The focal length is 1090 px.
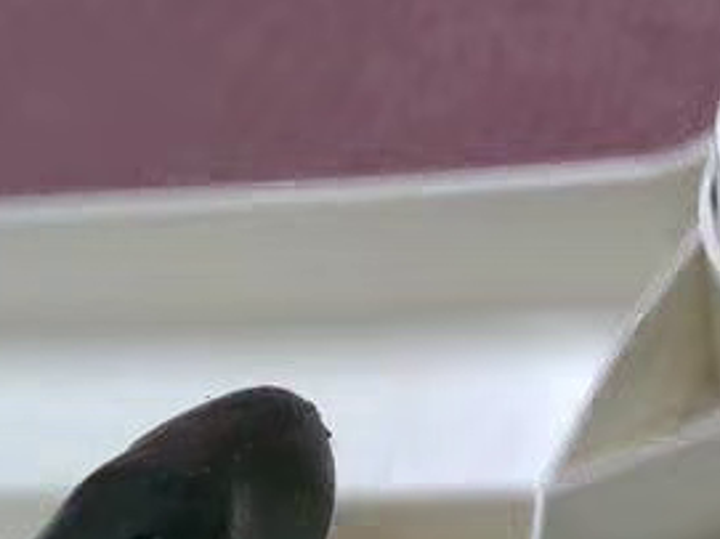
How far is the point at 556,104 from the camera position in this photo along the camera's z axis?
0.909 feet

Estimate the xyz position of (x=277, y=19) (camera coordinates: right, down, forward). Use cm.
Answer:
(-2.4, -7.6, 34.8)

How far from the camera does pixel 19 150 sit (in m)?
0.346

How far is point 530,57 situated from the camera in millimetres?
294

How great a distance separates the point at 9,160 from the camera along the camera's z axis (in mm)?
343

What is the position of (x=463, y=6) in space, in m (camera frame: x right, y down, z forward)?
(0.031, -0.076, 0.320)

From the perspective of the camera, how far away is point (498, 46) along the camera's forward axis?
30.2cm

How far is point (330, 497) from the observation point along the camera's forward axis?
102 mm

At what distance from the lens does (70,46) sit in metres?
0.377

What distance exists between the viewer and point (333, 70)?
320 millimetres

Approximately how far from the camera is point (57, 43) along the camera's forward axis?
381mm

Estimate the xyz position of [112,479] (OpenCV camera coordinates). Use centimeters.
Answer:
(-1.8, 1.5, 8.2)
